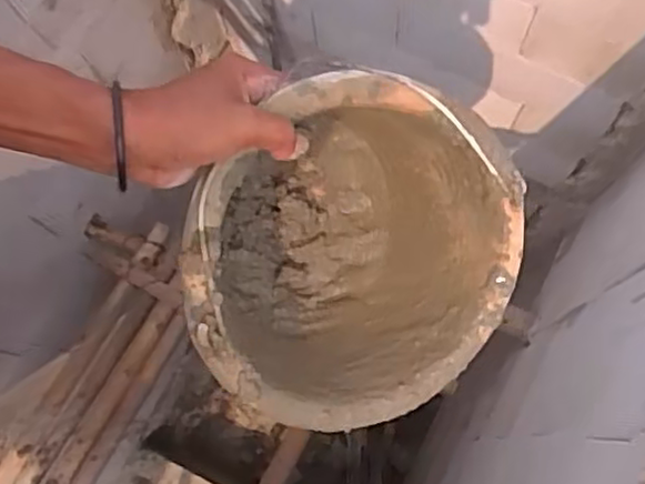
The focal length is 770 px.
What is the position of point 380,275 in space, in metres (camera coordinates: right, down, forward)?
(0.051, 0.030, 0.671)

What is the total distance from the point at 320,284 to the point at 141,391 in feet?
4.990

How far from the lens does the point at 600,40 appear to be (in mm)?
1536

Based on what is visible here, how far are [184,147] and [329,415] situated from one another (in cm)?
23.6

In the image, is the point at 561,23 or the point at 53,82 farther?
the point at 561,23

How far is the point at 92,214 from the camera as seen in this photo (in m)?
2.255

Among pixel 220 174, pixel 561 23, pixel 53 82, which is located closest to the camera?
pixel 53 82

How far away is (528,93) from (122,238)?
1.207 metres

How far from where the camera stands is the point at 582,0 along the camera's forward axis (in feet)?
4.779

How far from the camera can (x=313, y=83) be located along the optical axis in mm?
472

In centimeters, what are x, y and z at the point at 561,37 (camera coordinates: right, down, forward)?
(50.0, -42.9, 159.3)

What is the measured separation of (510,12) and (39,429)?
1.618 m

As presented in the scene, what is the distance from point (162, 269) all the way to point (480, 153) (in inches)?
71.59

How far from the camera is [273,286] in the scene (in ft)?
2.084

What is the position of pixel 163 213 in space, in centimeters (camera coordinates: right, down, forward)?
(-47.2, -8.4, 229.3)

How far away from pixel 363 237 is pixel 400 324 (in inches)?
3.62

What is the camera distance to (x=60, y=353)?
8.339 ft

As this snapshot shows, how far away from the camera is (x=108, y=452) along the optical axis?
6.708 ft

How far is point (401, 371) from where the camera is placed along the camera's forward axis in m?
0.590

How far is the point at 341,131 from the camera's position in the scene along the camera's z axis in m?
0.646

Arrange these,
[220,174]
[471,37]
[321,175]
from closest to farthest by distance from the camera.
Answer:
1. [220,174]
2. [321,175]
3. [471,37]

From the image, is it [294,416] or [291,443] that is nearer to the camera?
[294,416]

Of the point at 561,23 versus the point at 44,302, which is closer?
the point at 561,23
